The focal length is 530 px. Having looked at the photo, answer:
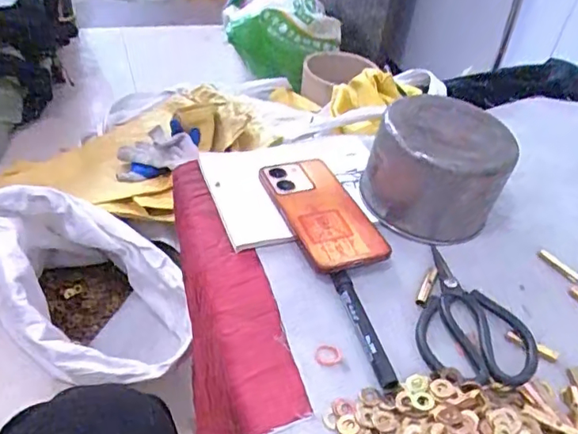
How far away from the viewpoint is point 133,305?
2.850ft

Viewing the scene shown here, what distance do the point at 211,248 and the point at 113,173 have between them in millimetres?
577

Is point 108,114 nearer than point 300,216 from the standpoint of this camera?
No

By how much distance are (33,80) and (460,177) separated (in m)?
0.868

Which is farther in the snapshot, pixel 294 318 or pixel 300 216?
pixel 300 216

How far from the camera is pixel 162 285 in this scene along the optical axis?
70.7cm

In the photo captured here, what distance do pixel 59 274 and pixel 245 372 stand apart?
0.660 m

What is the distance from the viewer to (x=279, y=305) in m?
0.457

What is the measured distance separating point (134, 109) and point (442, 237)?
955 millimetres

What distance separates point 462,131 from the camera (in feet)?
1.653

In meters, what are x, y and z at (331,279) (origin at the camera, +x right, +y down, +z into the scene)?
(0.037, 0.055, 0.467)

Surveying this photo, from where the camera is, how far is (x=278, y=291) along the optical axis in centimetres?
46.5

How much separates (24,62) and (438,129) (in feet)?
2.631

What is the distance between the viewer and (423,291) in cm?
47.6

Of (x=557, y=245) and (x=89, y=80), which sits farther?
(x=89, y=80)

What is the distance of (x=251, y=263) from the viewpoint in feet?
1.567

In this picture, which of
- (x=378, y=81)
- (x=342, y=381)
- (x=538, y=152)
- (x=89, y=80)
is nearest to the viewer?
(x=342, y=381)

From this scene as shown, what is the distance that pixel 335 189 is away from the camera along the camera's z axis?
529 mm

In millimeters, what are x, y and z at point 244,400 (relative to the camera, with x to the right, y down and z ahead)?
(-33, 136, 395)

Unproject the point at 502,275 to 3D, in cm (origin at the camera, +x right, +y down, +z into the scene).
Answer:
(20.0, 5.5, 50.0)

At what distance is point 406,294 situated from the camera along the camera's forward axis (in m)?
0.473

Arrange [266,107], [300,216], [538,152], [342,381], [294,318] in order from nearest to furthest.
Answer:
1. [342,381]
2. [294,318]
3. [300,216]
4. [538,152]
5. [266,107]

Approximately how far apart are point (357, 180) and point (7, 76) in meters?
0.743
